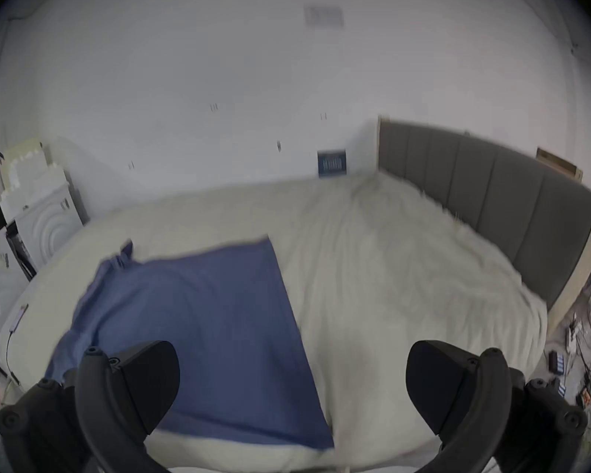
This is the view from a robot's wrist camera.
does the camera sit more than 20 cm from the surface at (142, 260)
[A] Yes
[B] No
[A]
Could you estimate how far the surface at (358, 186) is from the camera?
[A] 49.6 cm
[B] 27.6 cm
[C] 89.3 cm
[C]
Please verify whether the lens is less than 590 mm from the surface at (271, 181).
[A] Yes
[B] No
[B]
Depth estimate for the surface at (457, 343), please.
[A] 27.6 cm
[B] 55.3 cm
[A]
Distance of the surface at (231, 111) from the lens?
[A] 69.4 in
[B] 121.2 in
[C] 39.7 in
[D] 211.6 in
[C]
